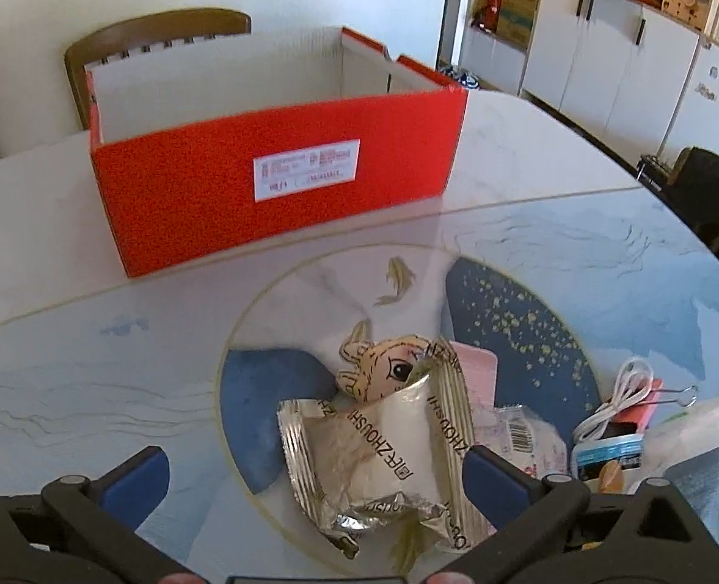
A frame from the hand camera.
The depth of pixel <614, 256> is 39cm.
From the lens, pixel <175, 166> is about 26cm away.
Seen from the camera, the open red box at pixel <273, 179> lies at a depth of 31cm.
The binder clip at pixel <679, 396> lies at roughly 28cm from the camera.
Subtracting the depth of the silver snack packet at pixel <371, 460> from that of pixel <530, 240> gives 20cm.
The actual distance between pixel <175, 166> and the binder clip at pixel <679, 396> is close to 39cm.
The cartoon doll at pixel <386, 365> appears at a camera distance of 24cm.
